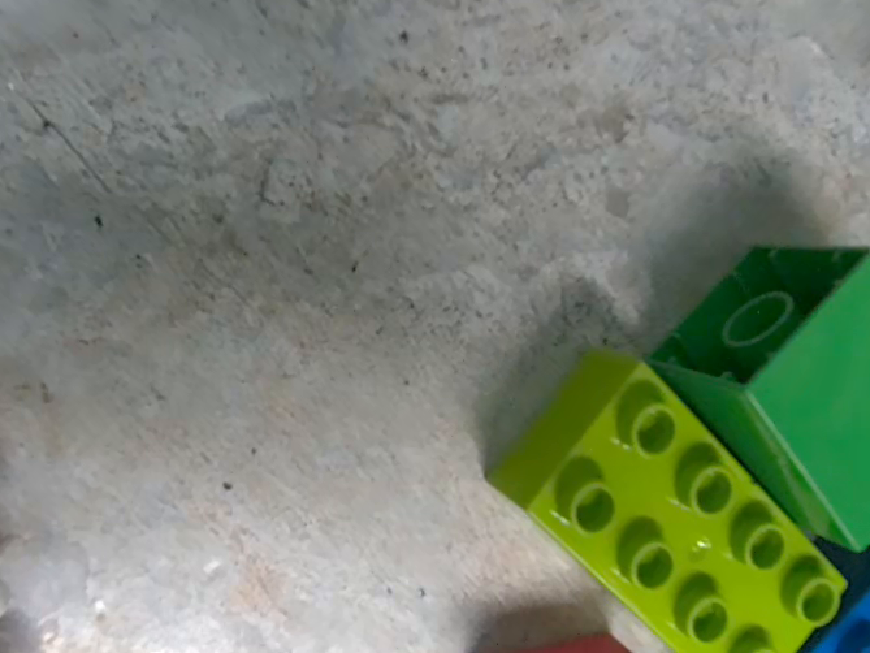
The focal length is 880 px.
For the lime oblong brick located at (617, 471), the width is 3.0 cm.
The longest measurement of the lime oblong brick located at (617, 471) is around 6.5 cm.
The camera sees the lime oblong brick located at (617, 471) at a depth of 14.9 cm.
